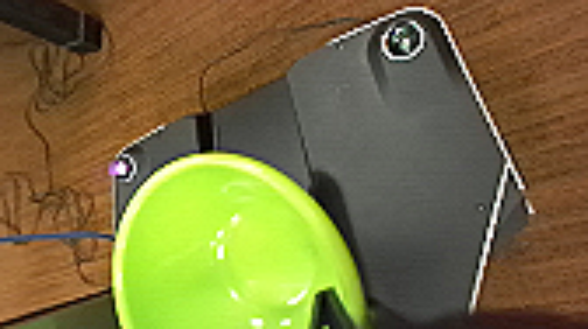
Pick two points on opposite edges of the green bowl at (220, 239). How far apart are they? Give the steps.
True size ≈ 10.3 cm
Edge pixels: (117, 239), (341, 239)
Apparent size = 341 - 117 = 224 px
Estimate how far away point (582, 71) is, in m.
0.510
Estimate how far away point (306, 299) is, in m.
0.157
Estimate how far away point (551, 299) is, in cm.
54.9
